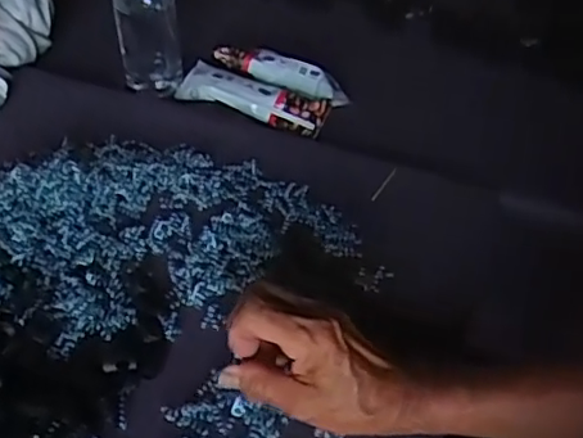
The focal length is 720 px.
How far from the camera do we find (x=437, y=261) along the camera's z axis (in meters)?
0.637

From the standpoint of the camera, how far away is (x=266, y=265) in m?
0.541

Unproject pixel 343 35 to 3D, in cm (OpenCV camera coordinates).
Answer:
(6.5, -23.1, 89.1)

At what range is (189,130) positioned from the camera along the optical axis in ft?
2.189

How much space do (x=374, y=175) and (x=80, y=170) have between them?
0.807ft

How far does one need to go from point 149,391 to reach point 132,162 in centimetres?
21.8

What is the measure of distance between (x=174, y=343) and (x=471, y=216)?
11.20 inches

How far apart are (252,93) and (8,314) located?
318mm

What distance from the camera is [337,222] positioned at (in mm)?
579

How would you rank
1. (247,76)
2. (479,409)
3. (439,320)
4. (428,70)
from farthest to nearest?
(428,70) > (247,76) > (439,320) > (479,409)

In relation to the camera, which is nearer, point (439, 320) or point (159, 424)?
point (159, 424)

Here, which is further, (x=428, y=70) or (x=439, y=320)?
(x=428, y=70)

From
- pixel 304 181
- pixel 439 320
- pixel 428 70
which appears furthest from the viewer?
pixel 428 70

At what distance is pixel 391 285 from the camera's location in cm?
54.0

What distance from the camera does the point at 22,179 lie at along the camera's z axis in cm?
57.1

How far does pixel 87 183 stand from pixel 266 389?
250 millimetres

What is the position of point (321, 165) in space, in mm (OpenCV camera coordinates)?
(26, -47, 627)

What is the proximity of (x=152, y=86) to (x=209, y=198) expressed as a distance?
202mm

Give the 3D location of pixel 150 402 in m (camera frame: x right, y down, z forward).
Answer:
(-0.090, 0.117, 0.464)

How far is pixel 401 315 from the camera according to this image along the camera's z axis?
50.5cm

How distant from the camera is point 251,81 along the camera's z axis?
702mm

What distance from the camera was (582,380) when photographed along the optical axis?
0.416 meters

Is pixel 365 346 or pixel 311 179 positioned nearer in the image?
pixel 365 346
